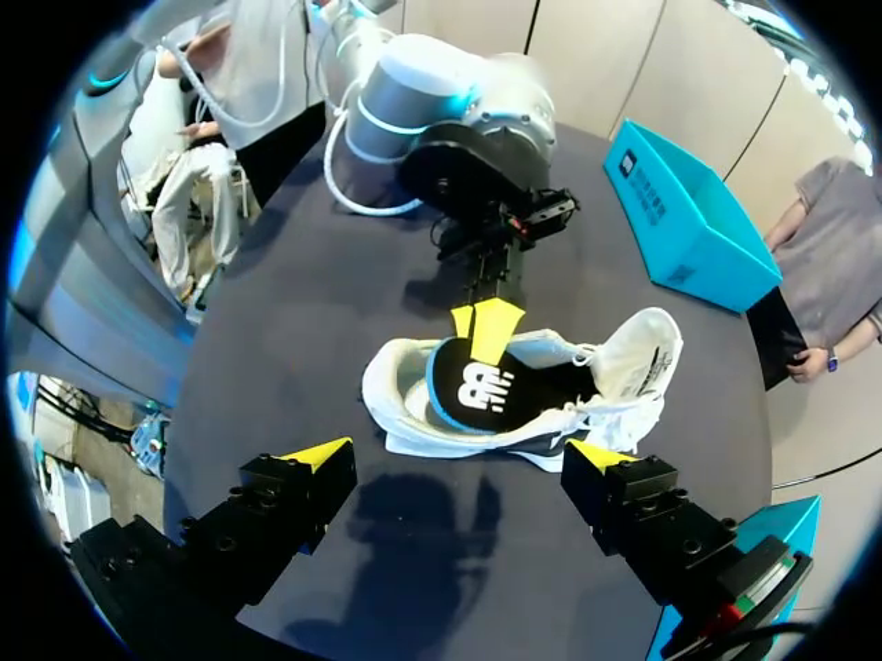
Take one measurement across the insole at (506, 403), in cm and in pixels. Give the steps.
Actual span ≈ 4.9 cm
Edges: (500, 431), (516, 360)
Span in pixels = √((516 - 500)² + (431 - 360)²) = 73 px
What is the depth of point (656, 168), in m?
0.344
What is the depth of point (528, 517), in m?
0.233
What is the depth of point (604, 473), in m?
0.072
